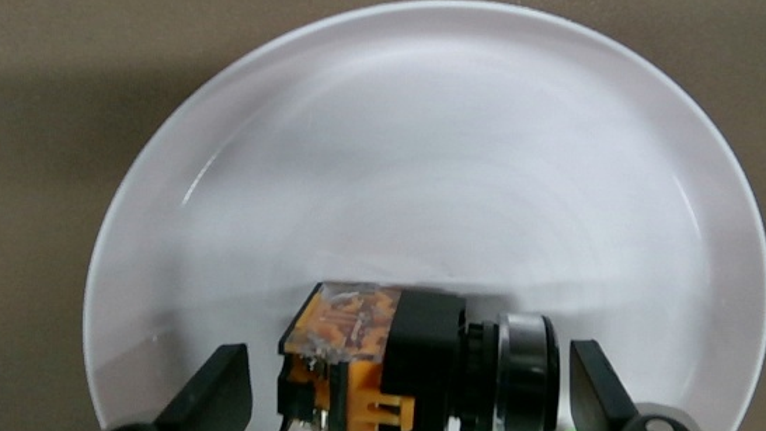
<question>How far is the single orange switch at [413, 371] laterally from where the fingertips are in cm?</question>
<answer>Roughly 0.3 cm right for the single orange switch at [413, 371].</answer>
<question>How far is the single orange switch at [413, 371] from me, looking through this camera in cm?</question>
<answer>12.6 cm from the camera.</answer>
